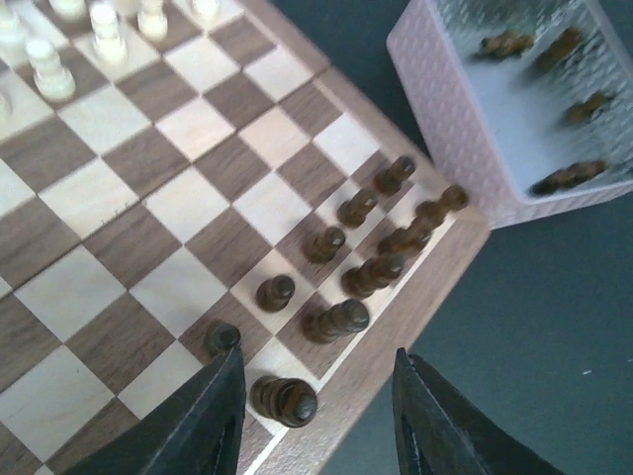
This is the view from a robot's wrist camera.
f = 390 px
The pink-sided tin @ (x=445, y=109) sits 10.0 in from the camera.
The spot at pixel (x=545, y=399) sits 9.5 in from the camera.
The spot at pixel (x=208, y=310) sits 6.8 in from the camera.
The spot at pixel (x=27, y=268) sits 6.2 in from the camera.
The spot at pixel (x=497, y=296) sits 10.0 in from the camera.
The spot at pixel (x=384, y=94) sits 11.0 in from the camera.
